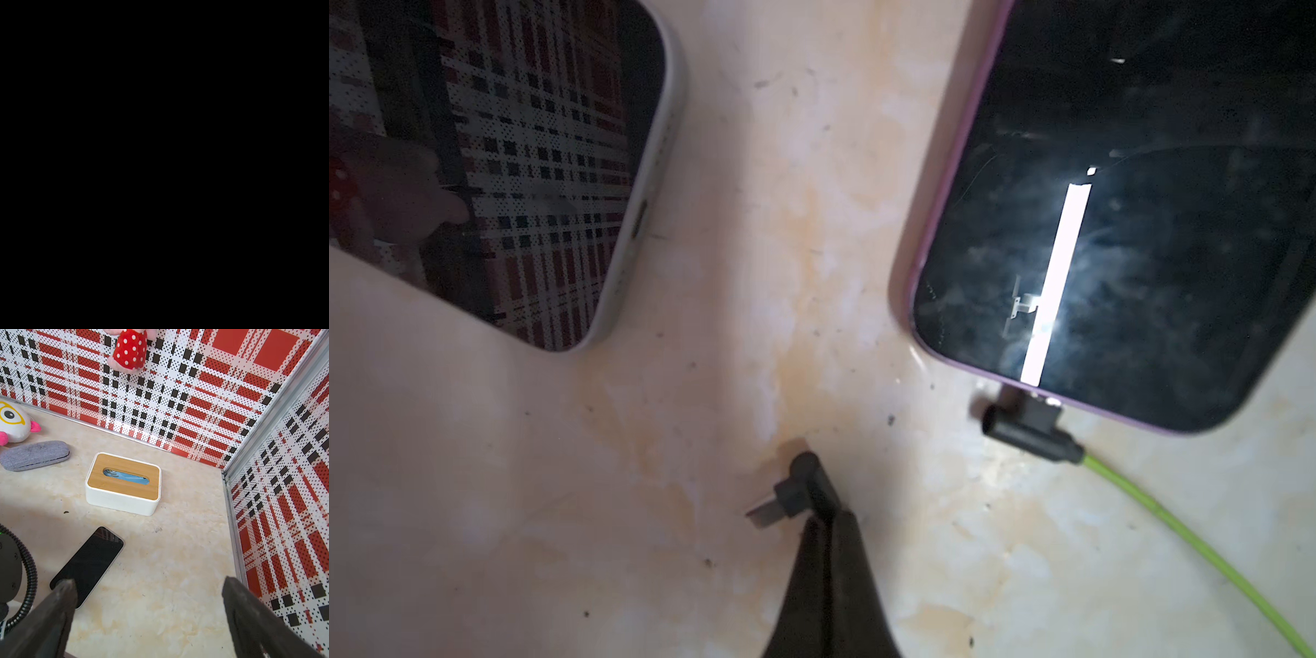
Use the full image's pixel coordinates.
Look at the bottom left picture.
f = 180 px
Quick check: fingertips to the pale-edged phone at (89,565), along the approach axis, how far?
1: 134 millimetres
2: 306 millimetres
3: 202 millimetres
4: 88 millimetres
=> 3
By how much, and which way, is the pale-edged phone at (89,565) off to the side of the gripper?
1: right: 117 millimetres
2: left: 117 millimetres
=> 2
